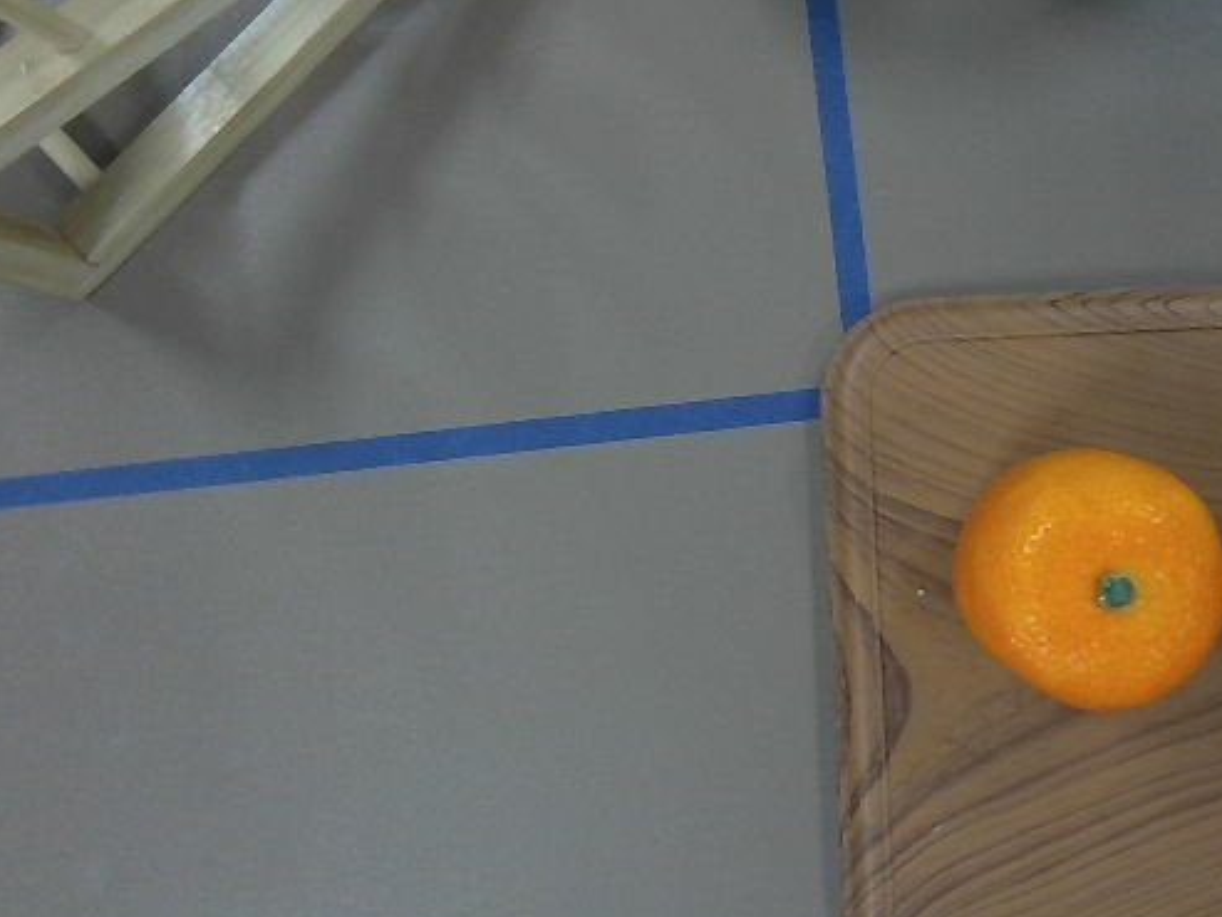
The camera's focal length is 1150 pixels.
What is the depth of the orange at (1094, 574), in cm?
29.3
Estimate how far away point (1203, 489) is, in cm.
34.6
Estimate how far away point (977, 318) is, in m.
0.35
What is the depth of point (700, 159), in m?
0.37
